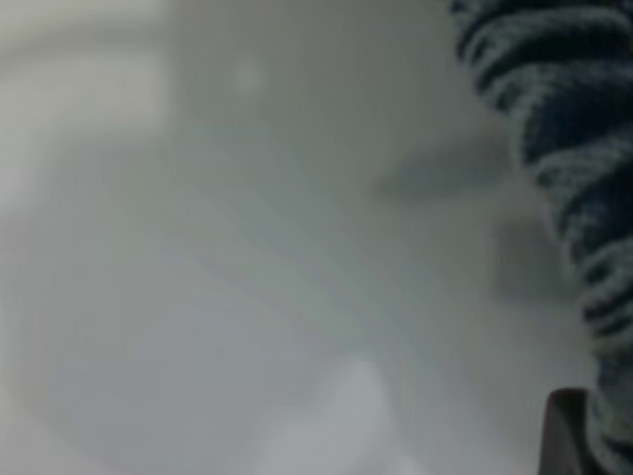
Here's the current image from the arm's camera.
What's the depth to the spot at column 375, row 284? Tell me briefly. Depth: 0.210 meters.
Work out how far the spot at column 447, row 417 is from the camera's viewpoint. Tell me briefly. About 0.220 meters.
Find the depth of the spot at column 403, row 373. Tell me briefly. Close to 0.216 meters.
How far does the spot at column 292, row 346 lie from the point of view of this shot? Tell me briefly. About 0.210 meters from the camera.
Now find how far the spot at column 403, row 373 is from the spot at column 314, row 325. Tell me briefly. ~0.025 meters
please estimate depth for the spot at column 206, row 107
Tell me briefly. Looks like 0.196 meters.
